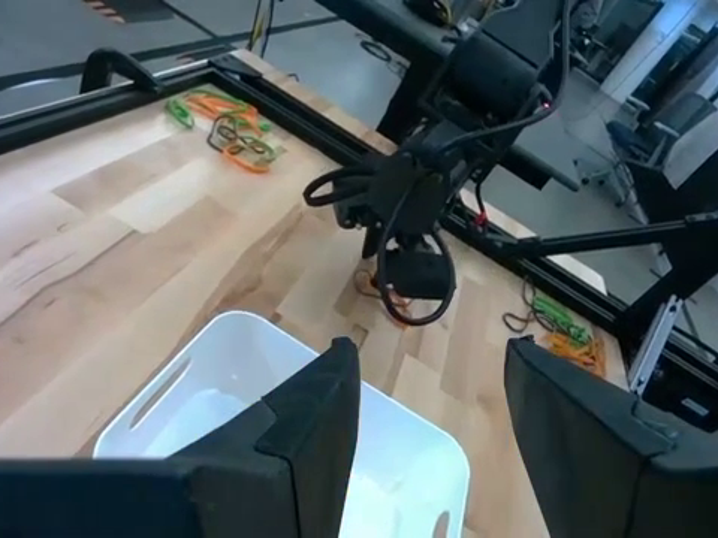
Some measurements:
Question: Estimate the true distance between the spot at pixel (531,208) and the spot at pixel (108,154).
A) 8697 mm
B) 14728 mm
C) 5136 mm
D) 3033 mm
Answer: D

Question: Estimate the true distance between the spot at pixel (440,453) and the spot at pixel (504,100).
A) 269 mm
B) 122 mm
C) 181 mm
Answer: A

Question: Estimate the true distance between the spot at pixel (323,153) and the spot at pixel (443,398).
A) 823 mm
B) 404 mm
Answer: B

